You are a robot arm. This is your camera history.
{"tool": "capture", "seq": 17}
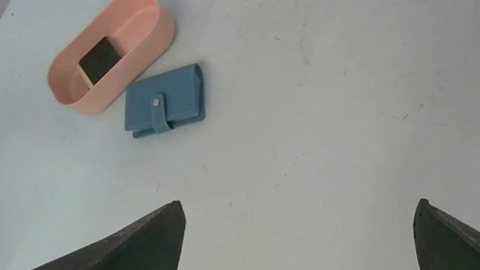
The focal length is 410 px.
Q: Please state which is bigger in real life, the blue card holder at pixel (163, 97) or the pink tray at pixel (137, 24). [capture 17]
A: The pink tray.
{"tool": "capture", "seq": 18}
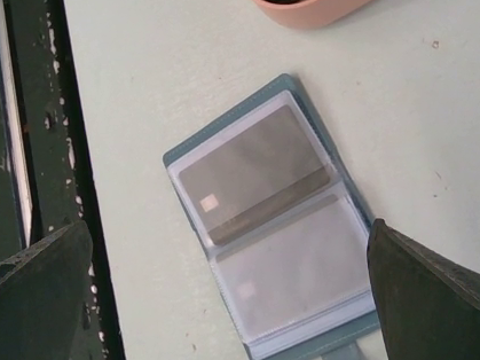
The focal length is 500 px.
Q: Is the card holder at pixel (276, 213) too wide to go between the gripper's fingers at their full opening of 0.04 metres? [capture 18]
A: Yep.
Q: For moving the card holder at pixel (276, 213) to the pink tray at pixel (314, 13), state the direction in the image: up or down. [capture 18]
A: Up.
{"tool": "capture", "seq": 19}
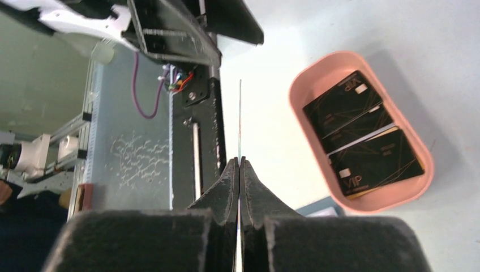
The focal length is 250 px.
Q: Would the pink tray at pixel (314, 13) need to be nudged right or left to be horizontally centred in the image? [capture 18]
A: Left.
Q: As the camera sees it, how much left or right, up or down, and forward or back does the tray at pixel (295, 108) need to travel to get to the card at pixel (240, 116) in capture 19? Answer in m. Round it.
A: Left 0.07 metres / down 0.00 metres / forward 0.10 metres.
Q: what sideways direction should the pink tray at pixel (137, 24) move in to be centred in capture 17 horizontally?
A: Right.
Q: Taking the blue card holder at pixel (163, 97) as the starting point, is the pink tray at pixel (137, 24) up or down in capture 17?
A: Up.
